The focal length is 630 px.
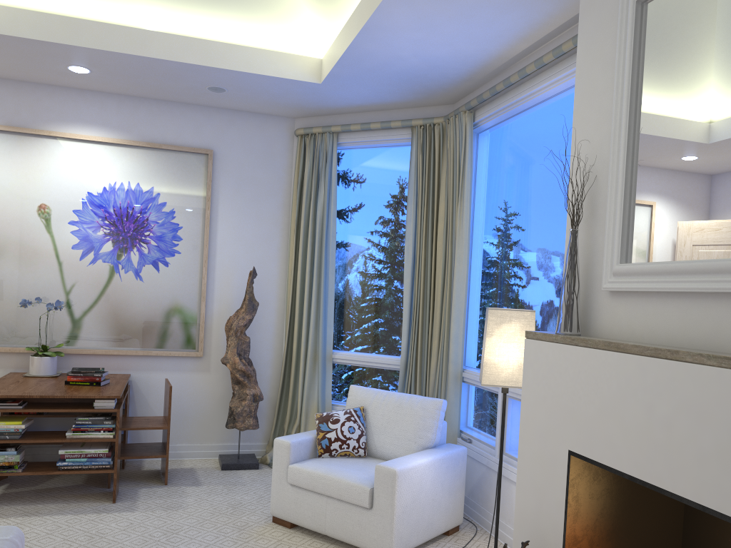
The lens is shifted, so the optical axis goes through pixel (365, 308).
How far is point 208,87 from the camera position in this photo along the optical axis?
403cm

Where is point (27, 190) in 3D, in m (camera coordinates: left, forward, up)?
(2.21, 4.13, 0.77)

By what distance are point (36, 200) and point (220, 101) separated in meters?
1.38

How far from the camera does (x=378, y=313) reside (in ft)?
14.5

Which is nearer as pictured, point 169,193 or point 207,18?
point 207,18

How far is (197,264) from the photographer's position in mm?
4464

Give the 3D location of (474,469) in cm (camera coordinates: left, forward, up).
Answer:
(-62, 359, -92)

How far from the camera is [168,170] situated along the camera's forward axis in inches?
173

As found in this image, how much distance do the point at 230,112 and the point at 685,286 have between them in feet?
11.9

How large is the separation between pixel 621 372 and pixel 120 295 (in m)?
3.52

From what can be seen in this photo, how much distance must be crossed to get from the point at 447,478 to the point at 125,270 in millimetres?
2599

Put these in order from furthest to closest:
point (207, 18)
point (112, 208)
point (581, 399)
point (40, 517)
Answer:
point (112, 208)
point (207, 18)
point (40, 517)
point (581, 399)

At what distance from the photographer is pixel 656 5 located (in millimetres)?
1821

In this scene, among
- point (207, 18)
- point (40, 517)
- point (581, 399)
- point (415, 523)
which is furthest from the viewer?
point (207, 18)

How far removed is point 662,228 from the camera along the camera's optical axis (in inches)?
69.2

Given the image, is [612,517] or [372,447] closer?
[612,517]

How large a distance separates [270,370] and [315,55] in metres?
2.19

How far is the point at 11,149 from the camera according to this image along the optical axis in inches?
161

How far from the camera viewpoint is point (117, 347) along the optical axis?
4327 millimetres

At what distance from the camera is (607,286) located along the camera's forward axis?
1.93 m

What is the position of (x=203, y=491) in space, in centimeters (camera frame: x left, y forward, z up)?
(98, 380, -110)

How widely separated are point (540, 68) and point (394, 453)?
2.06 metres

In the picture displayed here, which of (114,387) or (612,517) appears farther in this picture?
(114,387)
